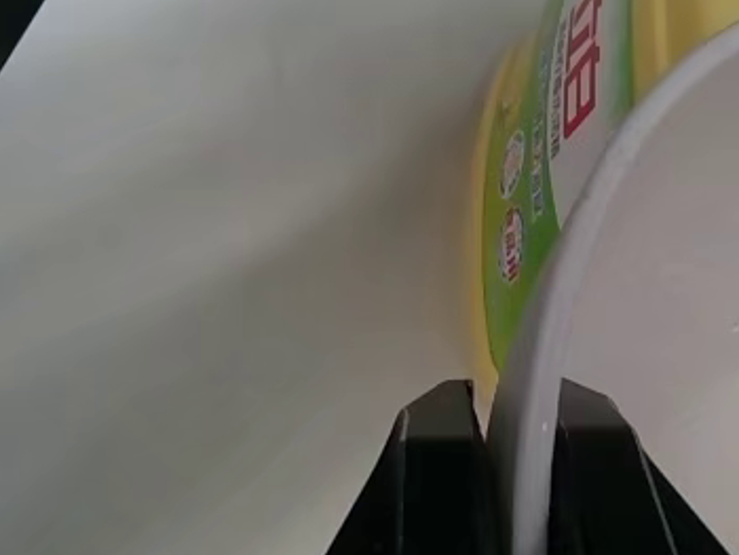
**Question:** Compute the depth of the surface at (129, 134) in camera coordinates.
**Answer:** About 25.8 cm

**Question:** closer one? the surface at (248, 345) / the surface at (528, 444)
**Answer:** The surface at (528, 444)

**Question:** How far back from the lens is the surface at (224, 125)?
**Answer:** About 27.0 cm

**Question:** What is the Euclidean distance between the surface at (661, 412) and the surface at (528, 444)?
**Answer:** About 6.1 cm

**Question:** Please tell me the depth of the surface at (661, 412) as seen from the camera.
**Answer:** About 12.2 cm

**Question:** I need to know if the surface at (596, 68) is closer than 30 cm to the camera.
**Answer:** Yes

**Question:** Give me the range from the camera to the surface at (611, 26).
**Answer:** About 16.2 cm

